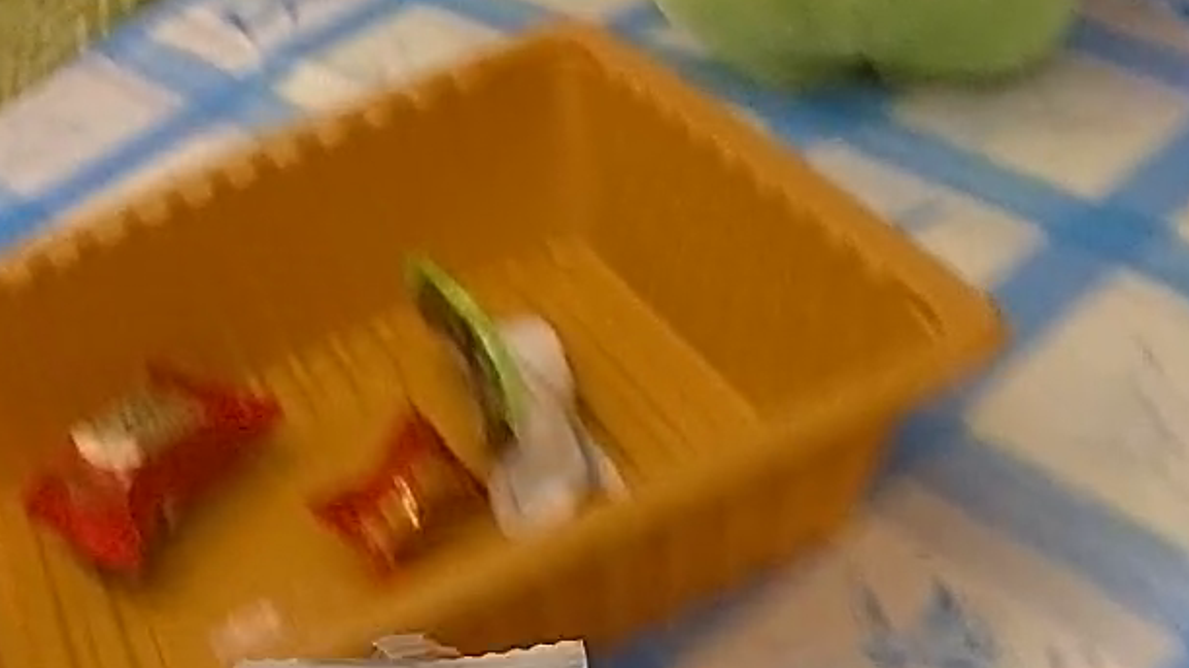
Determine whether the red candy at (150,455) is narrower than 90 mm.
Yes
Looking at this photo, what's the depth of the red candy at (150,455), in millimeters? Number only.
395
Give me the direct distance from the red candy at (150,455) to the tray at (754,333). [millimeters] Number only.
168
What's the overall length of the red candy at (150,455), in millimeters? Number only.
63
